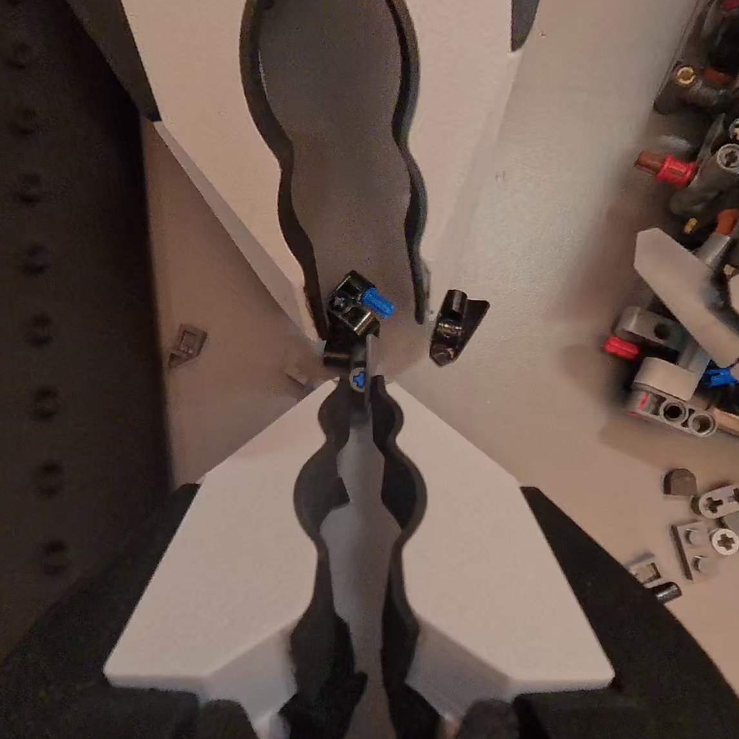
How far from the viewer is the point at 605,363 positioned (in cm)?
16.3

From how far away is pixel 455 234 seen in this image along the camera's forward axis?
13.5 centimetres

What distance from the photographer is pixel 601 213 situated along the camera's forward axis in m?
0.175

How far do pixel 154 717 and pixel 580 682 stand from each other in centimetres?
5.1

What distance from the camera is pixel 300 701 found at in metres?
0.140

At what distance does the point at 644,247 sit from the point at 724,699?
4.12 inches

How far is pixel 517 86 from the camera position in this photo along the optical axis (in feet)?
0.609

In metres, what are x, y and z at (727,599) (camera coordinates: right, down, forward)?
(0.105, 0.068, 0.145)

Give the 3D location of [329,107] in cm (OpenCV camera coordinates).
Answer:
(-1.4, -8.5, 18.7)

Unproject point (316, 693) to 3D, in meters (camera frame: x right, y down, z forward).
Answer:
(-0.015, 0.096, 0.140)

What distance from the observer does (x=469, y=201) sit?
131 millimetres

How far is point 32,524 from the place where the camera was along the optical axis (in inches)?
5.44

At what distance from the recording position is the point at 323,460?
3.95 inches

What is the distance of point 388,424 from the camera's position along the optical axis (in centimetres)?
11.9
